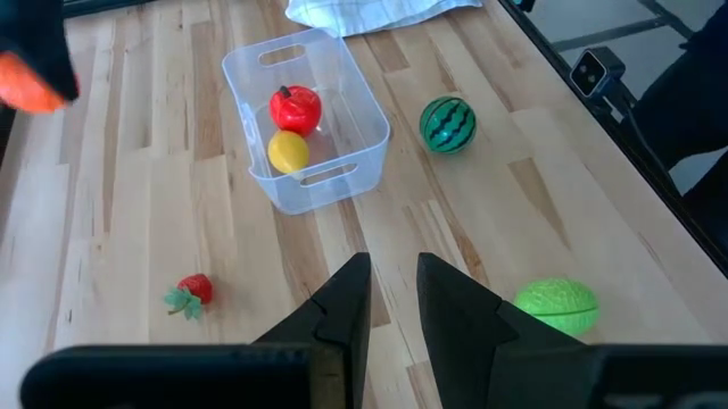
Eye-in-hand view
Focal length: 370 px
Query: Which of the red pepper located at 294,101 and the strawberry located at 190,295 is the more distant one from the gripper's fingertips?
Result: the red pepper
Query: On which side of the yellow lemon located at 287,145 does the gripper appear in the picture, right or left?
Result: right
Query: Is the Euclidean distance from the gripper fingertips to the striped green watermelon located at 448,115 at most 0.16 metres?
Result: no
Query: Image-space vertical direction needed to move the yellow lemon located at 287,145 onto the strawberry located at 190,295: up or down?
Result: down
